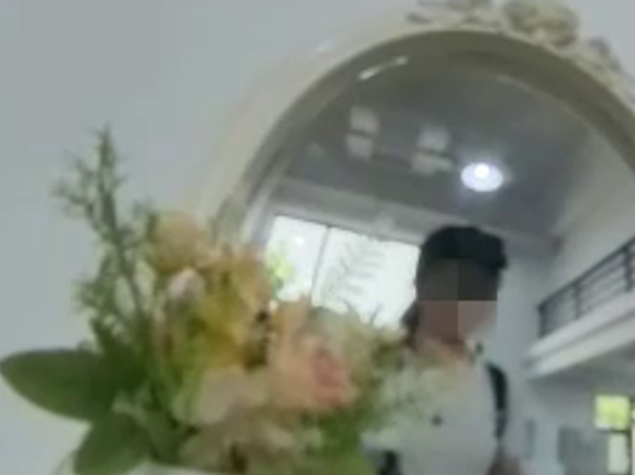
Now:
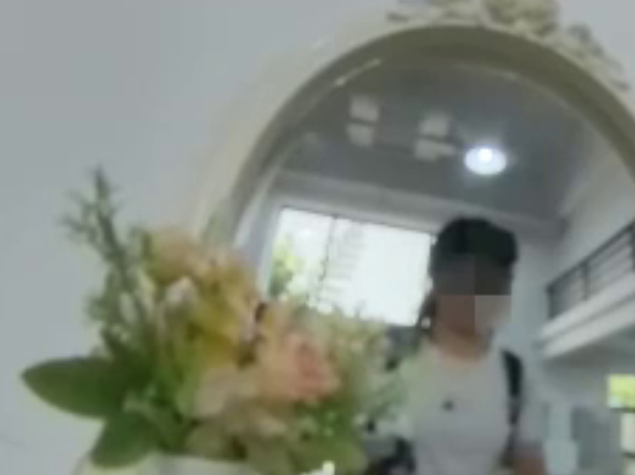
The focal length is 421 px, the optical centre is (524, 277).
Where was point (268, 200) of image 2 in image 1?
[266, 206]
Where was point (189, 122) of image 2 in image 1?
[197, 110]
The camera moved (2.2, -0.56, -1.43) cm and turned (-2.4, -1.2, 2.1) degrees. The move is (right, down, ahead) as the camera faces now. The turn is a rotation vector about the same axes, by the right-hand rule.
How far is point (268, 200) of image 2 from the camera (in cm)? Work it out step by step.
In image 1: (266, 206)
Lens distortion: too large to triangulate
Estimated depth ~ 34.4 cm
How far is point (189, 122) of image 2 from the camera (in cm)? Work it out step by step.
In image 1: (197, 110)
Lens distortion: too large to triangulate
Estimated depth ~ 31.7 cm
